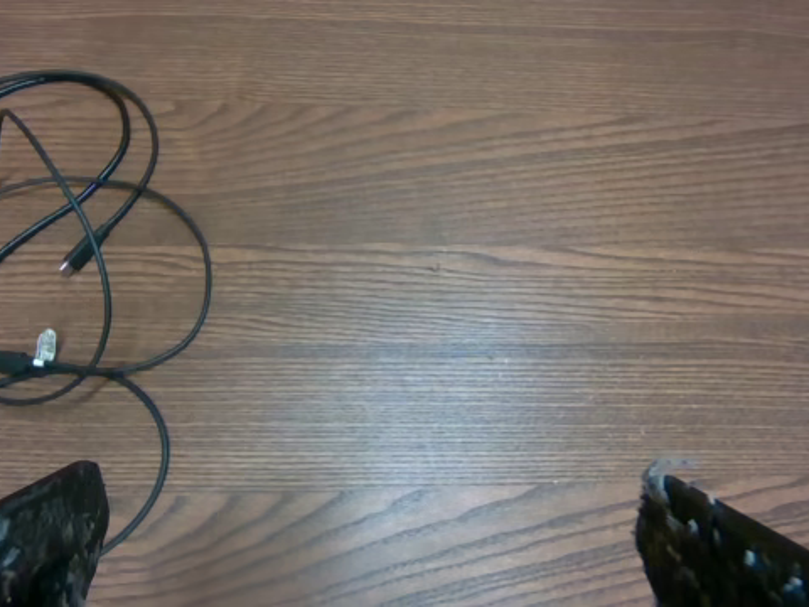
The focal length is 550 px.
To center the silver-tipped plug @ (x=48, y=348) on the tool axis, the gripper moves 20.0 centimetres left and 9.5 centimetres down.
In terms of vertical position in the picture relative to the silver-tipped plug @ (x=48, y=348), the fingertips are further down.
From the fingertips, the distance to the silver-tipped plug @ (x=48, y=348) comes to 30.6 centimetres.
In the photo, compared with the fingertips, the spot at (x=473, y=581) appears lower.
